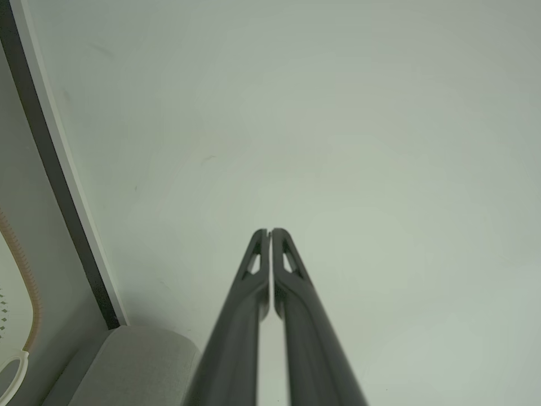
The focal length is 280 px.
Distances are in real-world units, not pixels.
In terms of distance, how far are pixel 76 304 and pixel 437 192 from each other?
94.3 centimetres

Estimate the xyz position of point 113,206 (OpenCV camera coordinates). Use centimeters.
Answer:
(-37.5, 0.7, 64.5)

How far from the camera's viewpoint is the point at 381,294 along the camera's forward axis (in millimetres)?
770

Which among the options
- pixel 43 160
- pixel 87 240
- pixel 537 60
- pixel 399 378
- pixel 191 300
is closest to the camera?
pixel 537 60

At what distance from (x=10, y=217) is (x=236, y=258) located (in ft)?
1.58

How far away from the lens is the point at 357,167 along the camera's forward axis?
608 mm

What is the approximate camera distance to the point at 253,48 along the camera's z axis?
1.657ft

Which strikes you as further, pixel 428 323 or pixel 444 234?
pixel 428 323

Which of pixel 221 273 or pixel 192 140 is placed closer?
pixel 192 140

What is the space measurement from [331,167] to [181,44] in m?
0.38

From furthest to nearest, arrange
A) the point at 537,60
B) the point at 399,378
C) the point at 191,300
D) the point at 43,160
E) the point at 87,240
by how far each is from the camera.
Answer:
the point at 399,378
the point at 191,300
the point at 87,240
the point at 43,160
the point at 537,60

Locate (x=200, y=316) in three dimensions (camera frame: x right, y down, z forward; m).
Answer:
(-0.211, 0.344, 0.811)

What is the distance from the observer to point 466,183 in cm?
62.0

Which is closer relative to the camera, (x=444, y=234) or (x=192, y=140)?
(x=192, y=140)

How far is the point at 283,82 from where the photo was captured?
1.740ft

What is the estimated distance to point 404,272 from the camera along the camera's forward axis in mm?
733

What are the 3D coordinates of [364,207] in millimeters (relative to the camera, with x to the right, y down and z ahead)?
(220, 10, 651)

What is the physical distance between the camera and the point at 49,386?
1.902ft

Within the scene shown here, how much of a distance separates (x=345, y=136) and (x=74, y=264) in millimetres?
738

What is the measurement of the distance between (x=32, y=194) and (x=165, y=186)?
27.8 cm

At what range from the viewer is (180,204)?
25.35 inches

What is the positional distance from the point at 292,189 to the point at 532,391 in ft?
3.98

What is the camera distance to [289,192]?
0.63m
